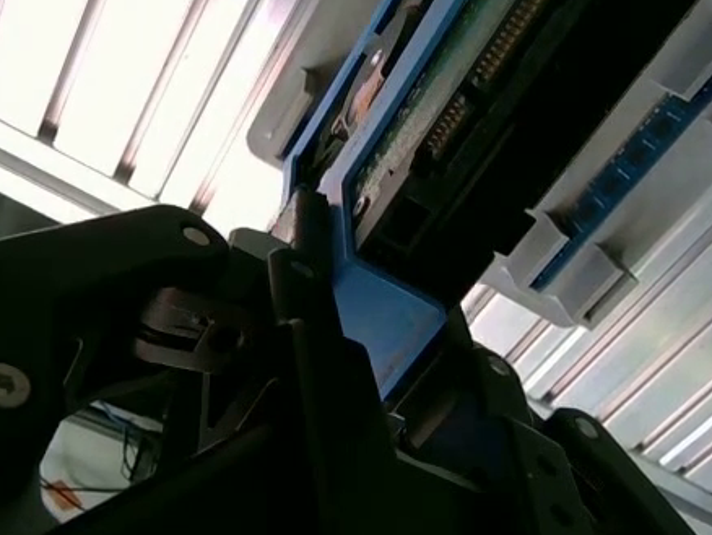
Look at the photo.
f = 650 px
### how far away is the surface at x=672, y=293 from the camera in this shot
36.4 cm

### If you measured from the camera, how much farther would the surface at x=96, y=8 be than the surface at x=246, y=412?
18.5 cm

### What's the distance from my viewpoint to the surface at x=204, y=30?
28.9 cm

